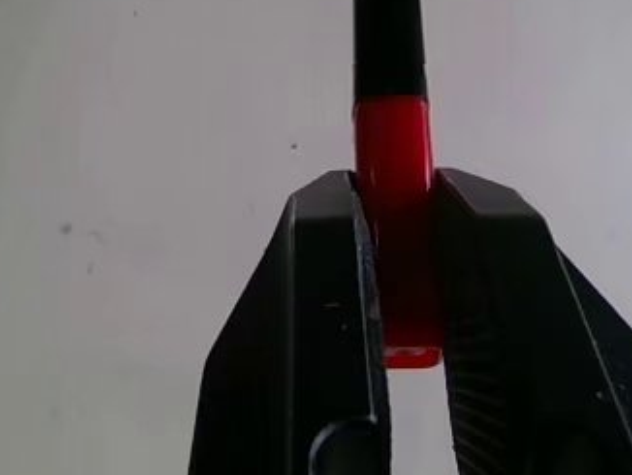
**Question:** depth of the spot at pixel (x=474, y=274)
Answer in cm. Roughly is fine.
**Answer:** About 8 centimeters

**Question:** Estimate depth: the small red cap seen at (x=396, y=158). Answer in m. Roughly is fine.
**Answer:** About 0.09 meters

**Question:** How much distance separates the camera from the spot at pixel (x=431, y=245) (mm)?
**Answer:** About 92 millimeters

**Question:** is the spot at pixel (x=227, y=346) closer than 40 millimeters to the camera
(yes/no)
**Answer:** No

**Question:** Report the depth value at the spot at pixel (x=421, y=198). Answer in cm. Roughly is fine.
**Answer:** About 9 centimeters

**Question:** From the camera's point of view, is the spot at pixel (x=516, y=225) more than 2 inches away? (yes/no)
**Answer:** Yes

